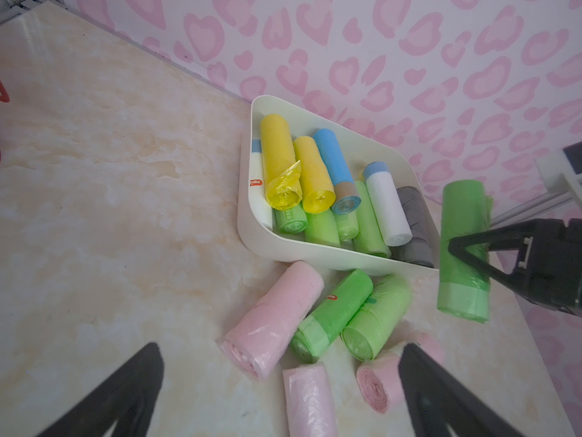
Relative to the gripper's fingertips, which is farther away, the blue roll at (347, 202) or the pale pink roll at (257, 340)?
The blue roll

Hey, is the yellow roll at (282, 169) at most 60 cm away from the gripper's fingertips if you measure in a straight line?
Yes

